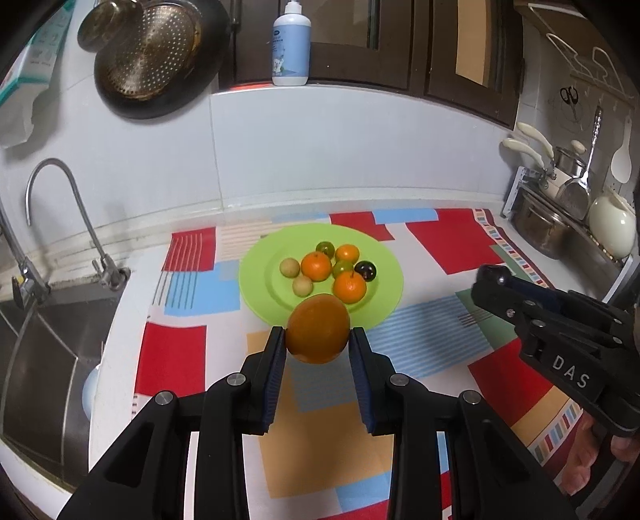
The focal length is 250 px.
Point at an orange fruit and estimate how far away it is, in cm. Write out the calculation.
Pixel: (316, 264)
Edge pixels: (304, 257), (329, 274)
Size in the image = √((329 − 304)² + (274 − 257)²) = 30 px
Physical size ≈ 3.9 cm
Distance = focal length × physical size ÷ size in the image = 250 × 3.9 ÷ 30 = 32.5 cm
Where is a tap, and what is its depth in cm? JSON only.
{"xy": [112, 277], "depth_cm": 31.3}
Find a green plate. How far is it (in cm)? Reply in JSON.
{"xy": [267, 293], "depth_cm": 29.9}
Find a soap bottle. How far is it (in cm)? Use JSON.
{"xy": [283, 64], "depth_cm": 27.0}
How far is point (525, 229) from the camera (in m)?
0.457
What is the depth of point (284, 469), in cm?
16.0
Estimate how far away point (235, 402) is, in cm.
6.8
